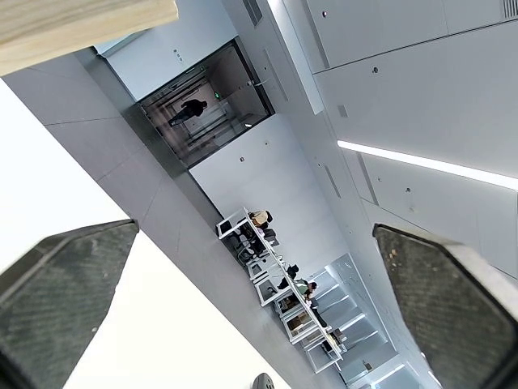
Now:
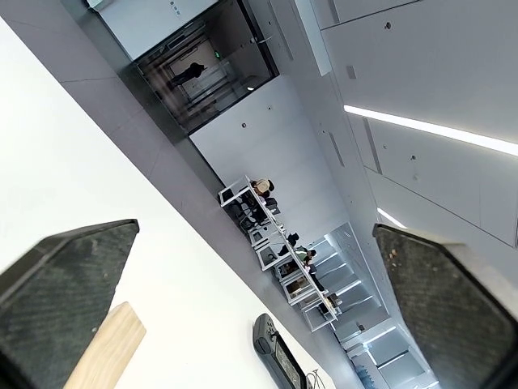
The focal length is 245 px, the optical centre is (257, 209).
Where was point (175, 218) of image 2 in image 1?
[169, 267]
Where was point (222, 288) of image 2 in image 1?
[218, 342]
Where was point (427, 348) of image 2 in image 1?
on the gripper
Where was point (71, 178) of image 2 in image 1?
hidden
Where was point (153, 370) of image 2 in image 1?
out of view
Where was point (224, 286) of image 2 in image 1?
[219, 339]
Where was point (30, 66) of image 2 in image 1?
[29, 123]
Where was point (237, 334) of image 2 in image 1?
out of view
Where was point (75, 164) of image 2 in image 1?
[67, 222]
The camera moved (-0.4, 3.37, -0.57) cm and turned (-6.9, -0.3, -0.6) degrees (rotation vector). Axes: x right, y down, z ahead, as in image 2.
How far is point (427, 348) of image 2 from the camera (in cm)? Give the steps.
In image 1: it moves with the camera, so can't triangulate
Estimated depth ≈ 6.8 cm
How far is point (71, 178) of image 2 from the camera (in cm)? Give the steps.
In image 1: hidden, so can't triangulate
Estimated depth ≈ 29.0 cm
